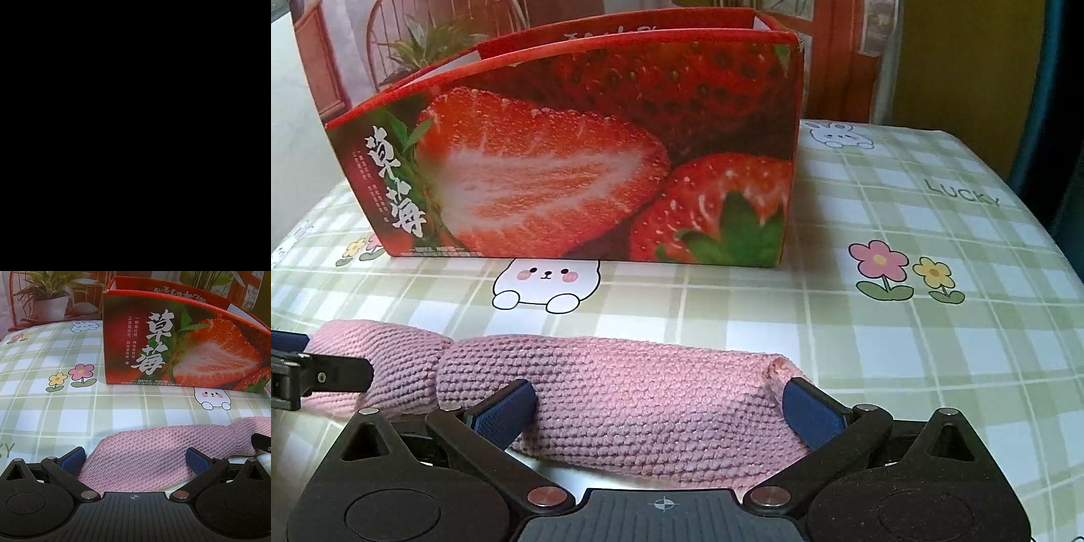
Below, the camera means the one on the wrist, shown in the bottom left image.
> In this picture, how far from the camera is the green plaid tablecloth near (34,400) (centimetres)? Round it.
18 cm
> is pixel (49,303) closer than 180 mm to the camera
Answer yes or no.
No
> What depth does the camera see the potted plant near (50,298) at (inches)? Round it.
14 in
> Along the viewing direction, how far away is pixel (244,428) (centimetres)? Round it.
16 cm
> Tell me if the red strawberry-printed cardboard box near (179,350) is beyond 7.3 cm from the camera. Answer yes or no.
Yes
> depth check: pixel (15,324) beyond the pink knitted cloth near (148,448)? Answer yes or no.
Yes
